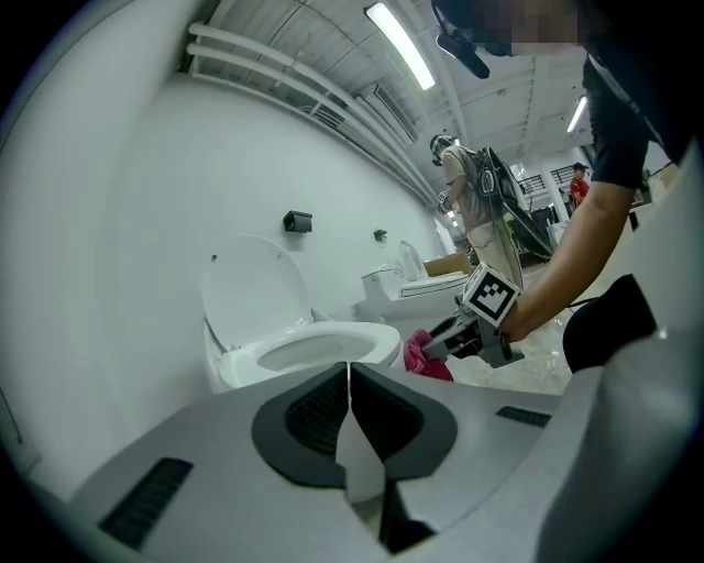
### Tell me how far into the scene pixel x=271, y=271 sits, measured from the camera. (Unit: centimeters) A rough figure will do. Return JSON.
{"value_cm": 60}

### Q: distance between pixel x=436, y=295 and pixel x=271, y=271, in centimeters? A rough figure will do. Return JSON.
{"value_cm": 87}

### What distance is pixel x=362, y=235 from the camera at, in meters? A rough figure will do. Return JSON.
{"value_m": 1.65}

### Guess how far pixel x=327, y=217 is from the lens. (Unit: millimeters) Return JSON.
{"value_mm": 1340}

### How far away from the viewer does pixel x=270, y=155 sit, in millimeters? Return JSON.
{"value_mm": 1021}

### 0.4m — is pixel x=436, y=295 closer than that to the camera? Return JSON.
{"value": false}

